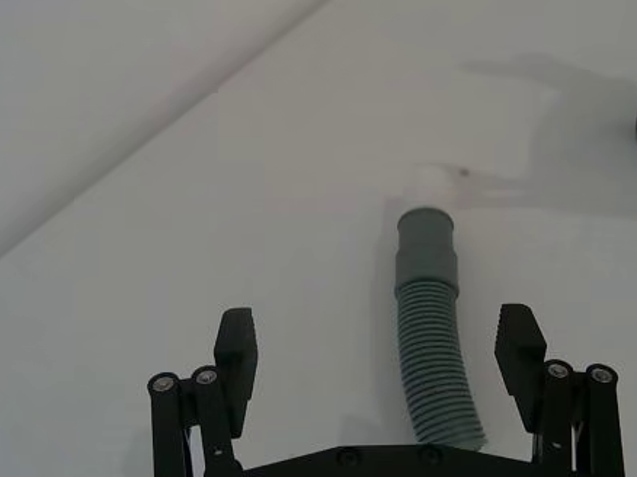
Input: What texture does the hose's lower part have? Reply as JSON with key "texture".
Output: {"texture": "ribbed"}
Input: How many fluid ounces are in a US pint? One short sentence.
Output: A US pint has 16 US fluid ounces.
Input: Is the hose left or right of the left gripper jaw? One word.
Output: Right
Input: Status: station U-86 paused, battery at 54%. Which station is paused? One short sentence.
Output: Station U-86 is paused.
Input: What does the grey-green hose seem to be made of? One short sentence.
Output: It seems to be made of plastic.
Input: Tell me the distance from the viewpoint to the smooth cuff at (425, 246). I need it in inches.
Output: 9.4 in
